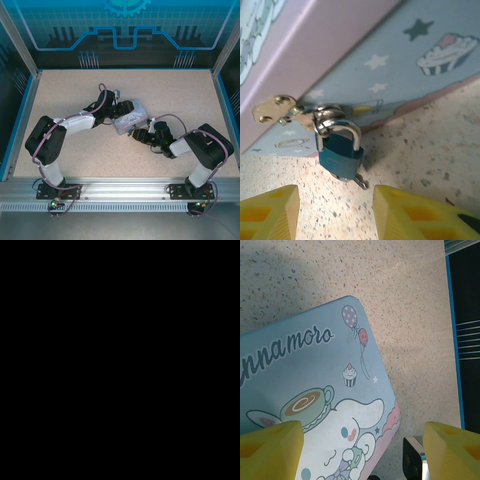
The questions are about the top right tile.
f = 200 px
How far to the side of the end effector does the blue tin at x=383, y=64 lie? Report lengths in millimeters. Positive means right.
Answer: +14
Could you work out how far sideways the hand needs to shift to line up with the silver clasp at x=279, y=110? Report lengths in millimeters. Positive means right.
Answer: -21
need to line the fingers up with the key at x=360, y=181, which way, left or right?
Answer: right
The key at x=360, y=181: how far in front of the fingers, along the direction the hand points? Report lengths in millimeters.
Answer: 23
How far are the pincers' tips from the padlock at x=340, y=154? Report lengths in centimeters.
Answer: 2.0
